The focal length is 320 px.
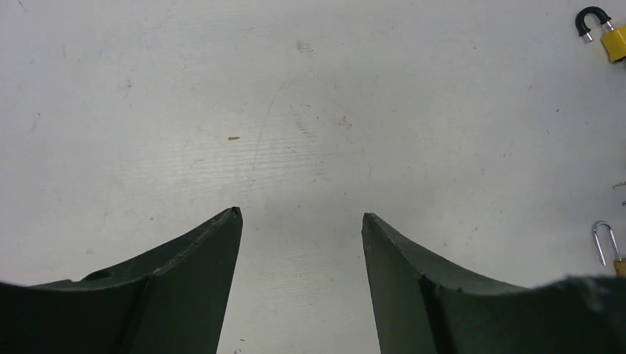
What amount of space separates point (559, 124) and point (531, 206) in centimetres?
11.0

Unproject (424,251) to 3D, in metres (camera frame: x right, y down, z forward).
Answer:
(0.034, 0.021, 0.095)

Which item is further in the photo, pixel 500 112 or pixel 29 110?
pixel 500 112

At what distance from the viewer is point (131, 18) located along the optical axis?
1.130 feet

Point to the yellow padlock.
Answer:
(614, 42)

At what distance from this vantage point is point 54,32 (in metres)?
0.336

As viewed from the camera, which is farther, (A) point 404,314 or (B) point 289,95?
(B) point 289,95

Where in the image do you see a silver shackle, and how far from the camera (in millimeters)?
[604, 240], 399 millimeters

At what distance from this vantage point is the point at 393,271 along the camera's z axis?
3.57 inches

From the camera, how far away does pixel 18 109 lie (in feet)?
1.090

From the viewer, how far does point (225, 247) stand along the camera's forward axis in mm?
127

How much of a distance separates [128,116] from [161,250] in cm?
30.6

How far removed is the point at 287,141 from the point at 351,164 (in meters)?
0.077

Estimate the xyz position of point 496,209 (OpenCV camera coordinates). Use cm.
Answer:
(22.5, 3.5, 38.5)

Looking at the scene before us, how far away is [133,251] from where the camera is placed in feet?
1.127

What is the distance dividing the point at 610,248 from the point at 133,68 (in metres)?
0.610

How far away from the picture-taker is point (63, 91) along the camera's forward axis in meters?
0.337

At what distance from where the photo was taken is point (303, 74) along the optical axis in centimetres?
36.3

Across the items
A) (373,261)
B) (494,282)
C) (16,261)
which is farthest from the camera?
(16,261)
